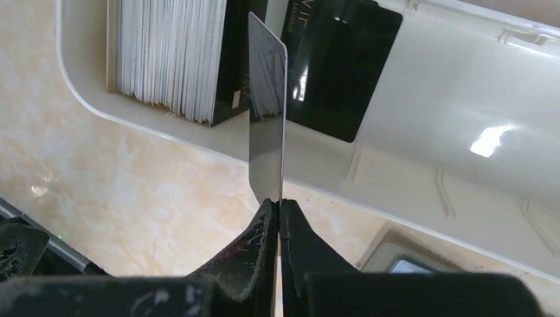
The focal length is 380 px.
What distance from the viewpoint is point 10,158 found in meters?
0.352

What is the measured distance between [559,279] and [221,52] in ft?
0.643

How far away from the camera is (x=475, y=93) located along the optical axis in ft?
0.722

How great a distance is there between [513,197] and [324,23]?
0.536 feet

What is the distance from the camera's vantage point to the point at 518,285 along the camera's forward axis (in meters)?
0.033

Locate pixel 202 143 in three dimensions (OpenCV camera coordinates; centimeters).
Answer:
(-4.0, -0.8, 19.7)

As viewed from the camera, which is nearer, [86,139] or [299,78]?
[299,78]

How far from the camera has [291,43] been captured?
0.237m

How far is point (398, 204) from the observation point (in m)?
0.189

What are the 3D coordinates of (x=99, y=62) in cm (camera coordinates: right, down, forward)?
(-10.4, -5.5, 21.8)

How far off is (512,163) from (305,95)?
0.137m

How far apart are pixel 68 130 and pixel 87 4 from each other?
15.5cm

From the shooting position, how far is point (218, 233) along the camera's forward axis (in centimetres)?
31.3

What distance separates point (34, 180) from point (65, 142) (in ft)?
0.202

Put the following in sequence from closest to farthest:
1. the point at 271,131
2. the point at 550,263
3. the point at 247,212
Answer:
the point at 271,131, the point at 550,263, the point at 247,212

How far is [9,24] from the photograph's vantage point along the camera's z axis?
30.2 cm

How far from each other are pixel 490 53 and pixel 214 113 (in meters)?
0.163

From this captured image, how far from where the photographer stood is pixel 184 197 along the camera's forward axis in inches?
12.21

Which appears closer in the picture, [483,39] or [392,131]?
[483,39]

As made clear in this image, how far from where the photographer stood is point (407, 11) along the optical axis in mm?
215

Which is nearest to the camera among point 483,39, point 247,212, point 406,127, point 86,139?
point 483,39

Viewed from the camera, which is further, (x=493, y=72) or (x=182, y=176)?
(x=182, y=176)

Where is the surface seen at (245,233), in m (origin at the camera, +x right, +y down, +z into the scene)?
(-0.009, 0.021, 0.105)
